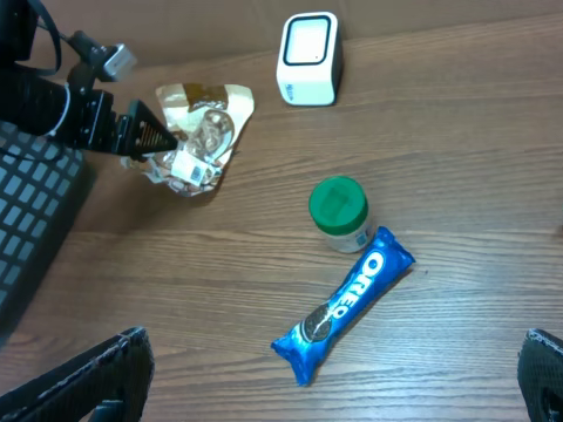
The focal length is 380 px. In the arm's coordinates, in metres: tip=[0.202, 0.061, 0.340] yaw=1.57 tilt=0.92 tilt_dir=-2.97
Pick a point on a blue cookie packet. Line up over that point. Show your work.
Blue cookie packet: pixel (304, 346)
Going straight down, the gripper lands at: (406, 390)
Error right in the image ≈ -0.103 m
Error up in the image ≈ 0.042 m
Image right, in the arm's axes = (cos(yaw), sin(yaw)) = (cos(1.57), sin(1.57)) = (0.001, 1.000)
Image up, in the arm's axes = (-sin(yaw), cos(yaw)) = (-1.000, 0.001)
Move = error right · image right + error up · image up = -0.103 · (0.001, 1.000) + 0.042 · (-1.000, 0.001) = (-0.042, -0.103) m
Goal = tip + move = (0.202, 0.061) + (-0.042, -0.103) = (0.160, -0.042) m
Length of the move = √((-0.042)² + (-0.103)²) = 0.111 m
Already lined up (within 0.02 m)? 0.111 ≥ 0.02, so no
